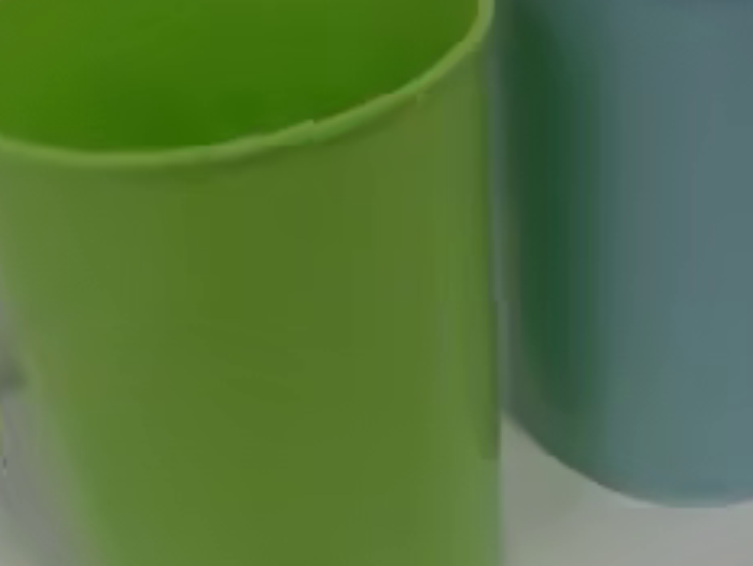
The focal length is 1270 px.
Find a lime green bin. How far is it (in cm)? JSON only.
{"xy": [240, 247], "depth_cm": 32.0}
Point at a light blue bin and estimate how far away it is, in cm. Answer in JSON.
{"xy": [702, 88], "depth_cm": 39.7}
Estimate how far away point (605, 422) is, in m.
0.482
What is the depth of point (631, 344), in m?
0.457
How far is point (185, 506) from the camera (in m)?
0.366
